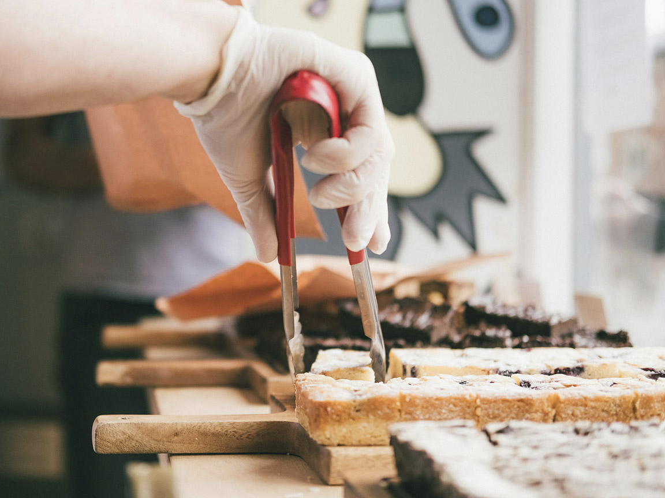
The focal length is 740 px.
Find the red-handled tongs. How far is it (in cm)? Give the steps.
Pixel: (287, 220)
Endpoints: (290, 76), (377, 379)
Size in the image = sqrt((377 - 290)**2 + (379 - 76)**2) = 315 px
Real size ~ 21.8 cm
Distance from the camera = focal length * real size / size in the image = 740 * 21.8 / 315 = 51.2 cm
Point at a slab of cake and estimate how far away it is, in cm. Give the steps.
Pixel: (424, 327)
Endpoints: (235, 327), (626, 332)
Size in the image = sqrt((626 - 235)**2 + (332 - 327)**2) = 391 px
Real size ~ 36.5 cm
Distance from the camera = focal length * real size / size in the image = 740 * 36.5 / 391 = 69.1 cm
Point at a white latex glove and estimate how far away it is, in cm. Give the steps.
Pixel: (332, 158)
Endpoints: (227, 41), (385, 246)
Size in the image = sqrt((385 - 227)**2 + (246 - 41)**2) = 259 px
Real size ~ 17.1 cm
Distance from the camera = focal length * real size / size in the image = 740 * 17.1 / 259 = 48.9 cm
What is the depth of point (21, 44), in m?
0.380
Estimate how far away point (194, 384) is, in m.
0.706
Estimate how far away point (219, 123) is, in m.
0.500
